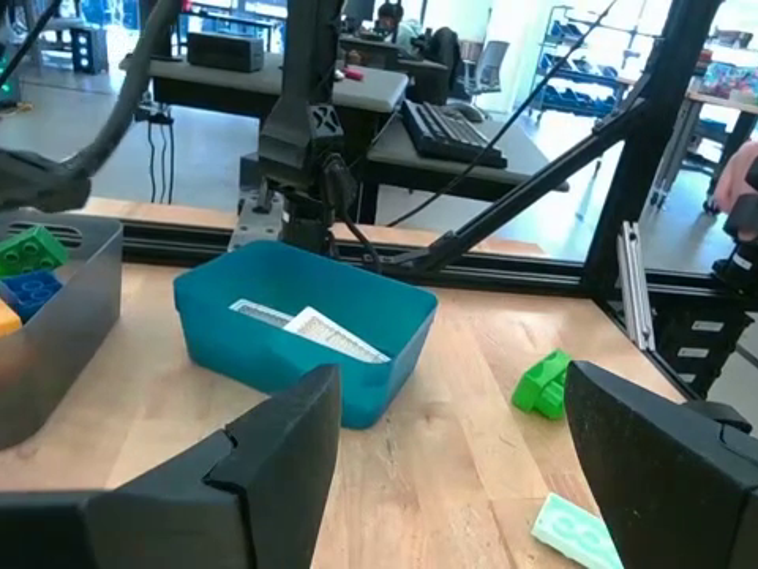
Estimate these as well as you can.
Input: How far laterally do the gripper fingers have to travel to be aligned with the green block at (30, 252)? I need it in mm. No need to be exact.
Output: 298 to the left
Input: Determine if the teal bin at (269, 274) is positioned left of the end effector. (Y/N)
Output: Y.
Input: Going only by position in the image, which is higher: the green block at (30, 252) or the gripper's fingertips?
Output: The green block at (30, 252).
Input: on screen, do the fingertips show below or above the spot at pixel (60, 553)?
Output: Above.
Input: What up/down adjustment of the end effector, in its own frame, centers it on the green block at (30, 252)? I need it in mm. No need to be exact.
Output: 51 down
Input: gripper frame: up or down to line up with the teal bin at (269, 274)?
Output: down
